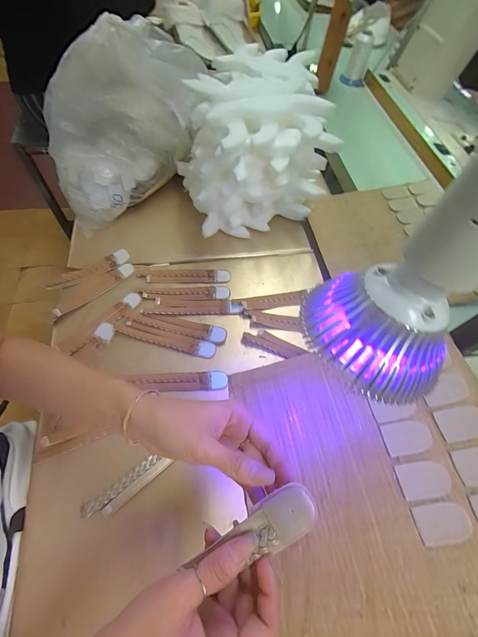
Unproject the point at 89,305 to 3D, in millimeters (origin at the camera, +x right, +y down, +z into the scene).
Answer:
(-234, -20, 453)

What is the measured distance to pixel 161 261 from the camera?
513mm

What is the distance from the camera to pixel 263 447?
24.9 centimetres

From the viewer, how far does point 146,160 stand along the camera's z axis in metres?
0.521

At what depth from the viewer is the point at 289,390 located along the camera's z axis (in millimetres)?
380

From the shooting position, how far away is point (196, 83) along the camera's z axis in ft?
1.487

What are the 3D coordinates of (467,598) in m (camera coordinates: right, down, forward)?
(0.203, 0.249, 0.257)

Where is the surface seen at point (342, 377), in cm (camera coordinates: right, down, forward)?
(13.1, 7.5, 36.6)

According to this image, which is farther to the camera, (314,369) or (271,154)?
(271,154)

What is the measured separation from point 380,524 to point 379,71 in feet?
3.342

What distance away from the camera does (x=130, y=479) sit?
34.0cm

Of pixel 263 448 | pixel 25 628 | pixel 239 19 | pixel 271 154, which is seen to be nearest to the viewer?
pixel 263 448

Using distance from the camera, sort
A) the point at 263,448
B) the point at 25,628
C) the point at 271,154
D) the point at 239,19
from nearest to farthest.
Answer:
the point at 263,448 → the point at 25,628 → the point at 271,154 → the point at 239,19

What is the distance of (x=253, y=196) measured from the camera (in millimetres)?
487

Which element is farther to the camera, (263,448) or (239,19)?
(239,19)

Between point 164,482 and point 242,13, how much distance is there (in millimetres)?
932

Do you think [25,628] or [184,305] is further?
[184,305]

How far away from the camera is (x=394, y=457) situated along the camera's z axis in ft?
1.039

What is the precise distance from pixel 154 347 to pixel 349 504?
1.026ft

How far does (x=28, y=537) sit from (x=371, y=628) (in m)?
0.356

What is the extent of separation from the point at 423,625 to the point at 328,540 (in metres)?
0.093

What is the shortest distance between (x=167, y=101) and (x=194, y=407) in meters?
0.503

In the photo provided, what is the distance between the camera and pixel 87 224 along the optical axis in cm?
53.3
